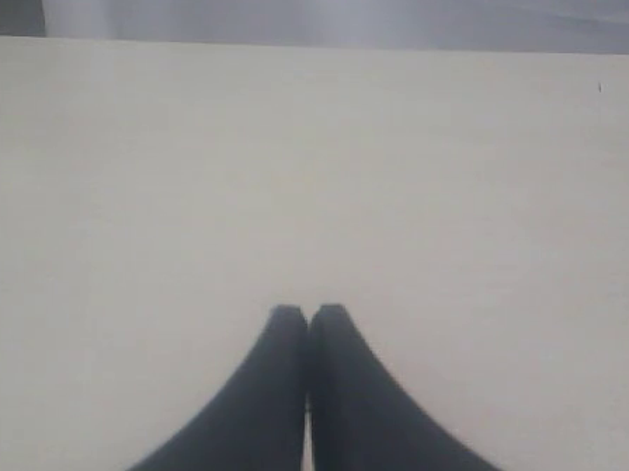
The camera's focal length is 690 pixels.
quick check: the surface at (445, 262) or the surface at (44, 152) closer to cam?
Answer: The surface at (445, 262).
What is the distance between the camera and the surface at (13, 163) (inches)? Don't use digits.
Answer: Twenty inches.
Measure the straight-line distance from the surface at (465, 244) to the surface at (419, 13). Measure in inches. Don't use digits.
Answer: Twenty-two inches.
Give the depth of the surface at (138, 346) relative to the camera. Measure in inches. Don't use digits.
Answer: Fourteen inches.
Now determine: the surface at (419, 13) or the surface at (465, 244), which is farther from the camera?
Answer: The surface at (419, 13).
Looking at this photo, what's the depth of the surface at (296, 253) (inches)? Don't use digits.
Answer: Sixteen inches.
